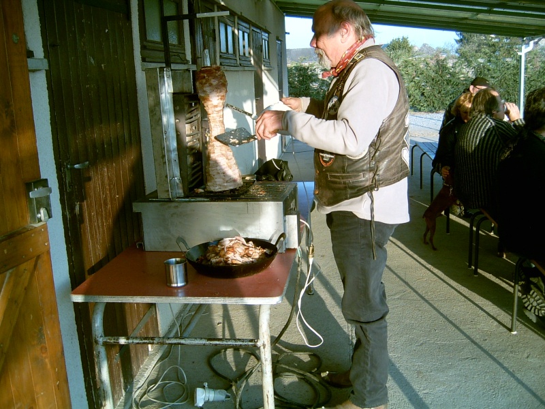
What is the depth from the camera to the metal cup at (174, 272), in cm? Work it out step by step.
Edges: (175, 257), (175, 287)
Physical size parallel to the image plane ≈ 12.5 cm
Apparent size = 287 - 257 = 30 px
Focal length ≈ 500 px
Distance from the camera = focal length × physical size / apparent size = 500 × 12.5 / 30 = 208.3 cm
